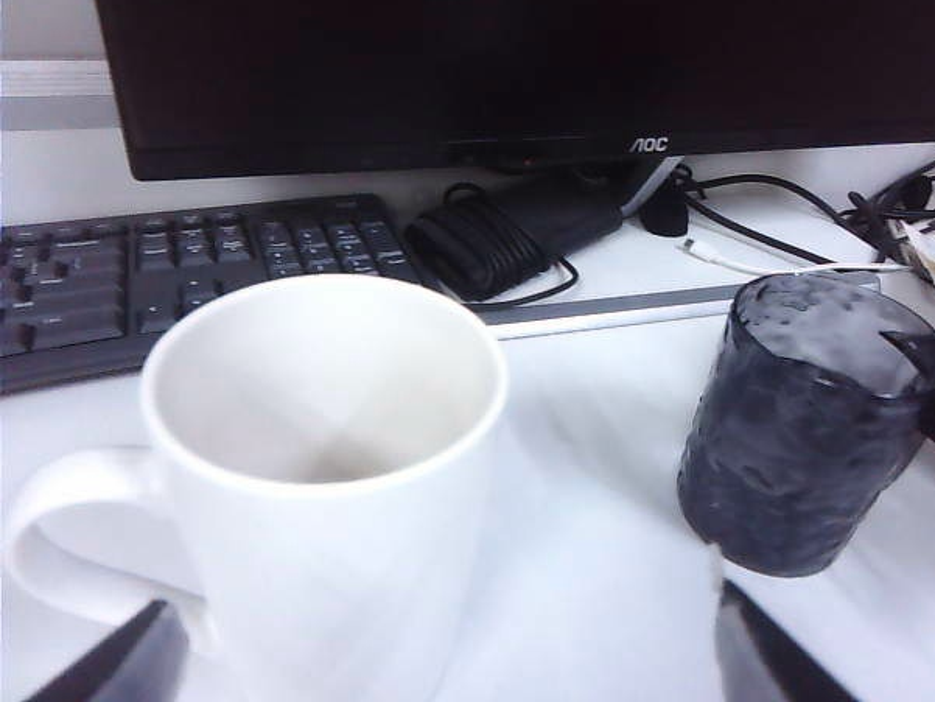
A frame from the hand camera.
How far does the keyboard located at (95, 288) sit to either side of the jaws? Close to 19.8 centimetres left.
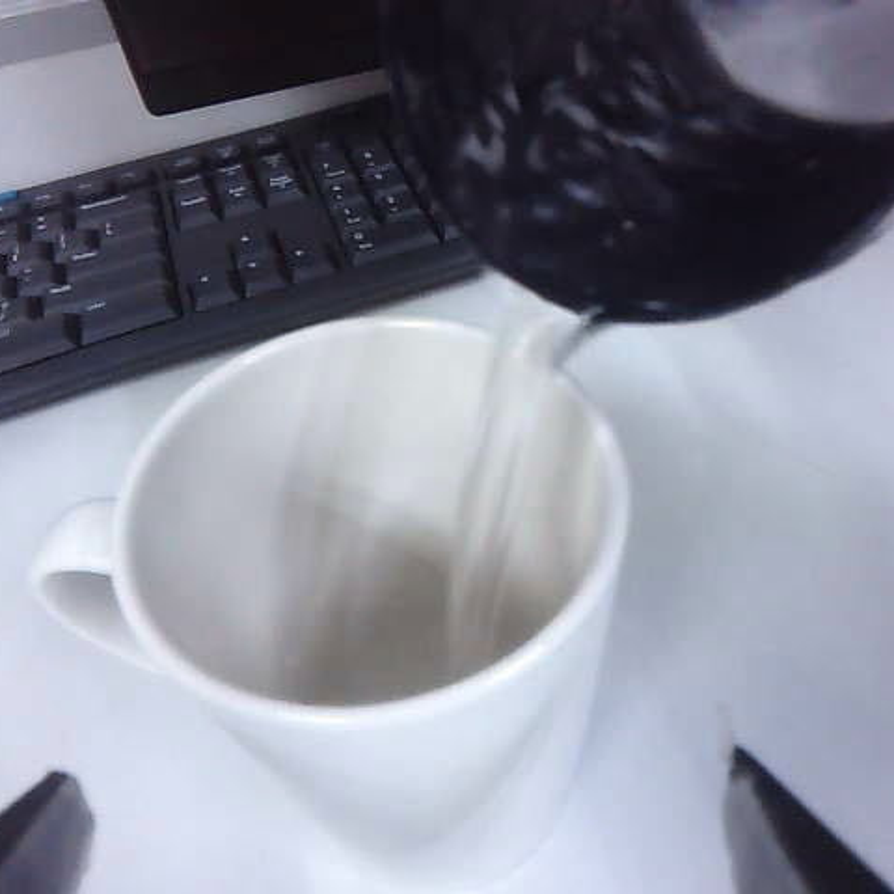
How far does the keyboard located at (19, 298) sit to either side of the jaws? Close to 17.5 centimetres left.
